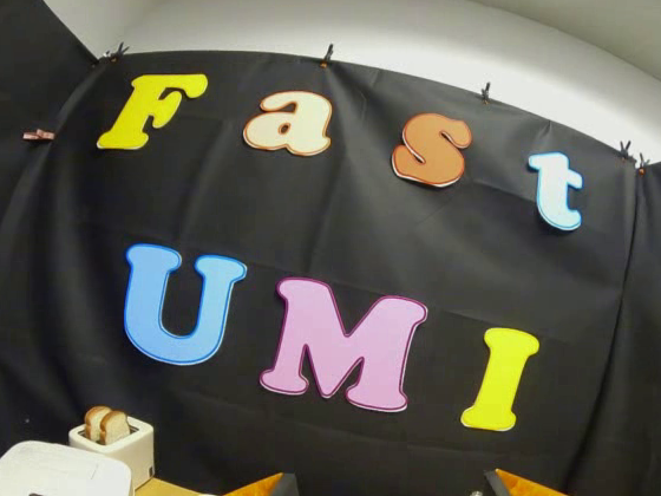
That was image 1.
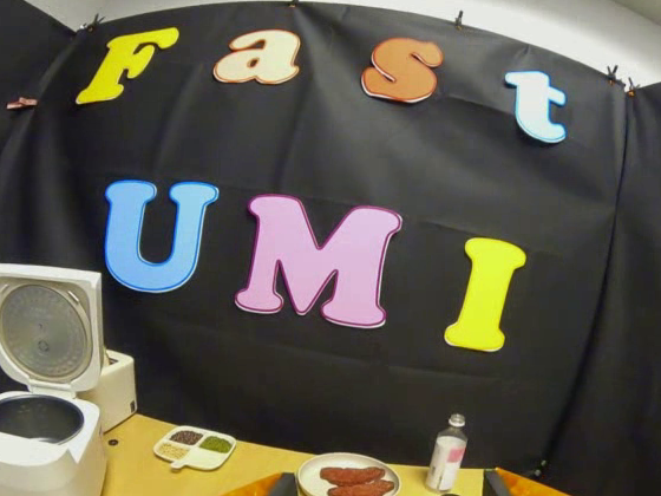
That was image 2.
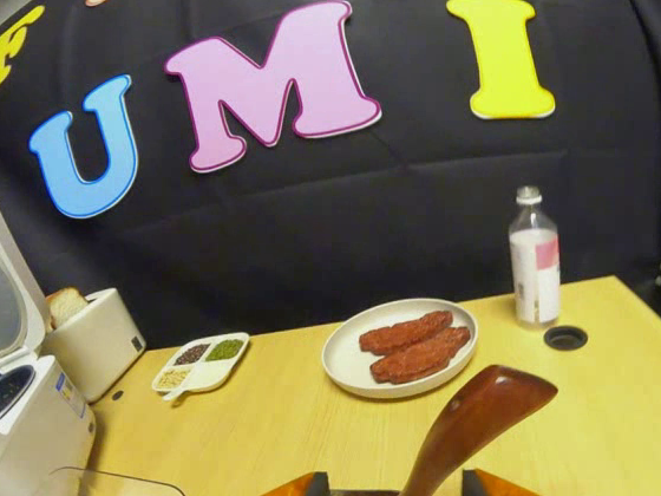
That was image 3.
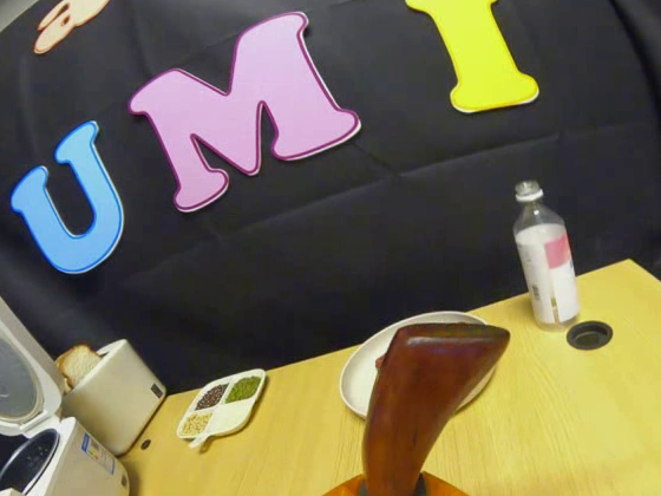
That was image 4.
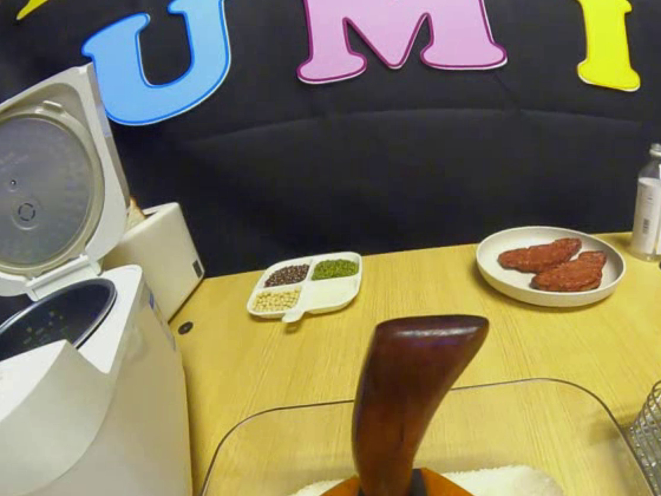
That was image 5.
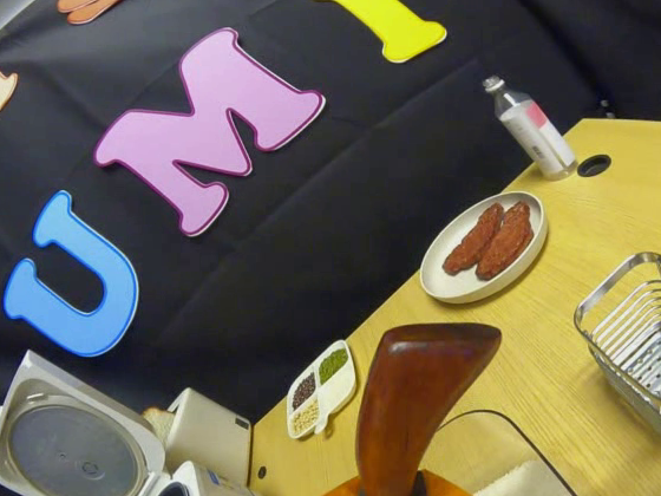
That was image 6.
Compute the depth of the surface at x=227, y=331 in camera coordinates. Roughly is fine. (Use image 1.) Roughly 87 centimetres
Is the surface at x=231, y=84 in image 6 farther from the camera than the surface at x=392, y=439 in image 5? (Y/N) Y
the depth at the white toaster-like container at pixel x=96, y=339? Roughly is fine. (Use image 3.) Roughly 59 centimetres
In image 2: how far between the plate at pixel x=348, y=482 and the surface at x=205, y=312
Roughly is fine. Roughly 55 centimetres
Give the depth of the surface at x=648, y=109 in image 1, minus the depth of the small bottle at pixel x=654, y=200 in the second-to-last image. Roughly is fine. 73 centimetres
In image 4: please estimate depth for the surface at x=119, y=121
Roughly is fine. Roughly 62 centimetres
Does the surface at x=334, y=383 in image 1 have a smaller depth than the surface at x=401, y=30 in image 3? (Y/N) N
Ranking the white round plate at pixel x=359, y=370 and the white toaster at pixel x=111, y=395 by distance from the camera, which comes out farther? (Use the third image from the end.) The white toaster
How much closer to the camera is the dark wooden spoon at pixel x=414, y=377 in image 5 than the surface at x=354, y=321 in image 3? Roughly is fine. 45 centimetres
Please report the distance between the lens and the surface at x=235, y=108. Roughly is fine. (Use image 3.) Roughly 63 centimetres
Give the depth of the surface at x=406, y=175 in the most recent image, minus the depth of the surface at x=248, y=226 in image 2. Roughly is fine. -20 centimetres
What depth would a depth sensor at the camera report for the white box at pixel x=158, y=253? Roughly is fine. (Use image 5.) Roughly 53 centimetres
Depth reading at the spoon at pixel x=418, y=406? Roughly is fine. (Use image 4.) Roughly 8 centimetres
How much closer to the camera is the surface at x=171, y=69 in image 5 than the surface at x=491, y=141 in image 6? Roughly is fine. 10 centimetres
